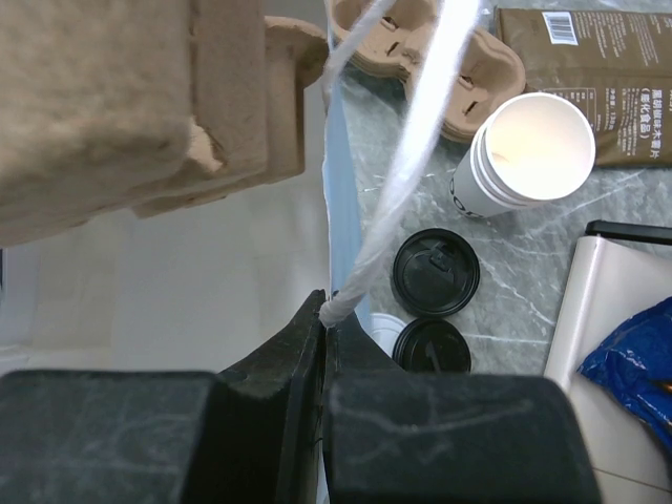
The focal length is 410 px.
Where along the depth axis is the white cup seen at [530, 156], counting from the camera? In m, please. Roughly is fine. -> around 0.33 meters
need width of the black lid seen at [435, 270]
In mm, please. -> around 92 millimeters
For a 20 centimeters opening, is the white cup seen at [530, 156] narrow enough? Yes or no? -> yes
